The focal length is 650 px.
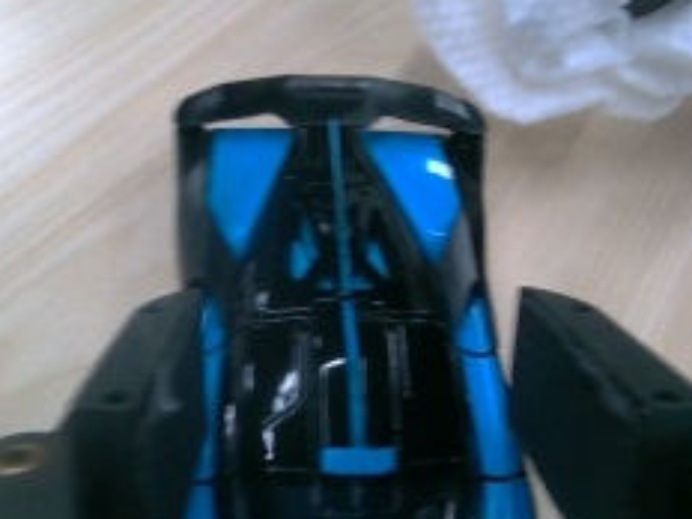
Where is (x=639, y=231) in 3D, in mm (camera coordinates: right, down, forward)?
(79, -7, 182)

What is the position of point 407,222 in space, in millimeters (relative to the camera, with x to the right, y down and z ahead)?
(12, -7, 135)

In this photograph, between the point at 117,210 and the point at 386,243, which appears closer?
the point at 386,243

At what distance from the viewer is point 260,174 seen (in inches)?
5.46

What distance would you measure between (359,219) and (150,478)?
0.254 ft

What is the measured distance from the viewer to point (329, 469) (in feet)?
0.327

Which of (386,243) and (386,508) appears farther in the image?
(386,243)

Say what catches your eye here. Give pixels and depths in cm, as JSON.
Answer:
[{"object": "car", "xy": [341, 237], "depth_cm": 12.8}]

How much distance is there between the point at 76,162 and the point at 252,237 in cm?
7.0

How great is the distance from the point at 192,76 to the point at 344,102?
0.217 feet

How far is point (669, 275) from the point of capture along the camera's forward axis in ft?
0.572

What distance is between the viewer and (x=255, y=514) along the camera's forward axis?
10.1 cm

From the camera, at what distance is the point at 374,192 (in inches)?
5.39

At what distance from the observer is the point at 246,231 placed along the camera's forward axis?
5.11 inches

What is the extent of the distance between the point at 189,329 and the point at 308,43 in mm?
146

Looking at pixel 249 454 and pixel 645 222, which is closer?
pixel 249 454

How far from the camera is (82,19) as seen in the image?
200 mm

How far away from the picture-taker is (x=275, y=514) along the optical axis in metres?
0.101
